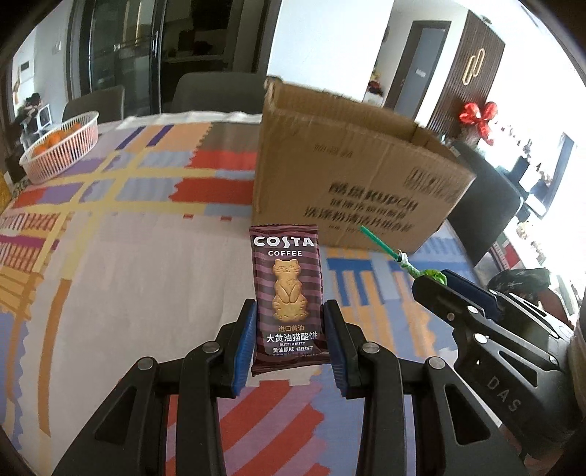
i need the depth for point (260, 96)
Looks like 23.4in.
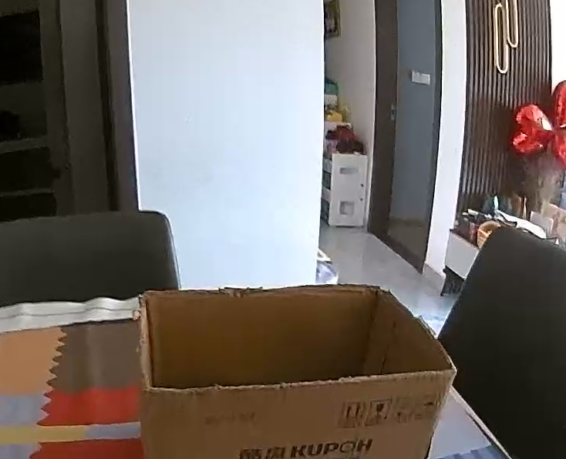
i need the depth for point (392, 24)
Looks like 134.6in.
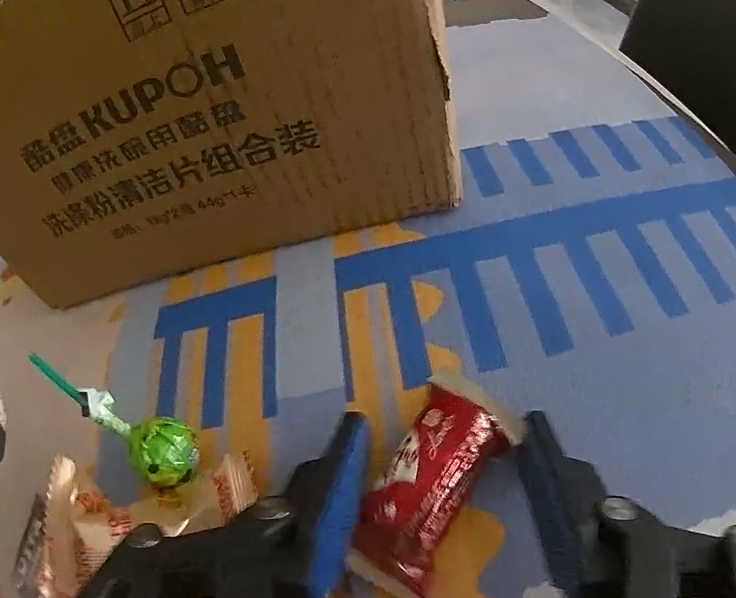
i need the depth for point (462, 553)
Looks like 4.1in.
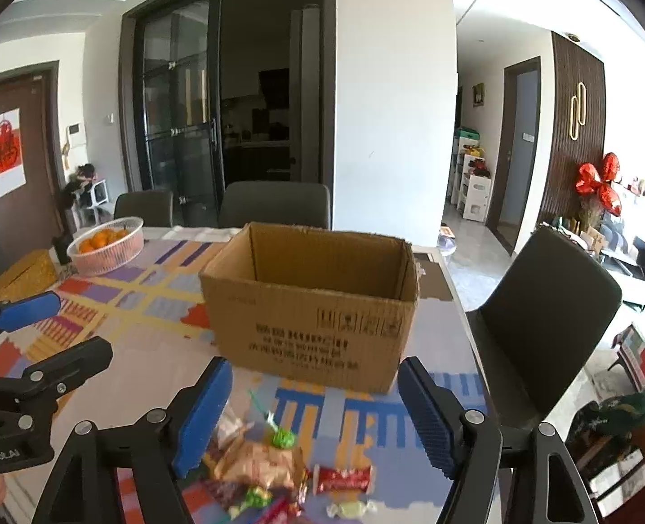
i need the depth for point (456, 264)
Looks like 86.4in.
